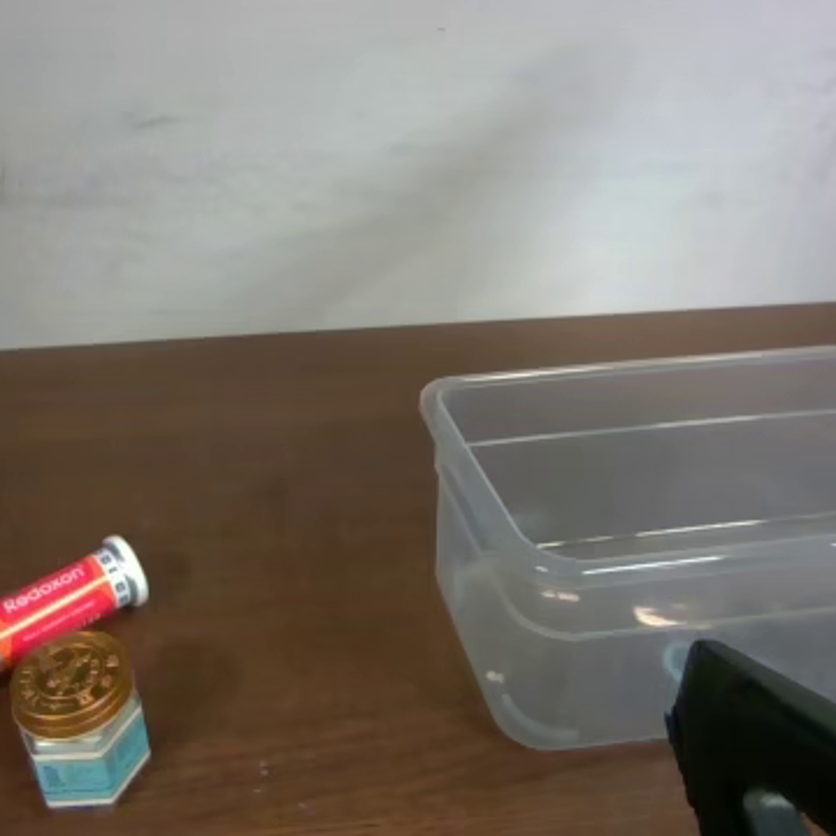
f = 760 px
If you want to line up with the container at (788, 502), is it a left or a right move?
right
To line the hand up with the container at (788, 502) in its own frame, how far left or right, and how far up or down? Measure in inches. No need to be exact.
10 to the right, 5 down
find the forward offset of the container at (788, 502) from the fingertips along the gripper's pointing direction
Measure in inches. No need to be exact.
10
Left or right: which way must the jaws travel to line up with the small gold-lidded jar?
left
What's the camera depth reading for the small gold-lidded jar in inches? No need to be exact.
10
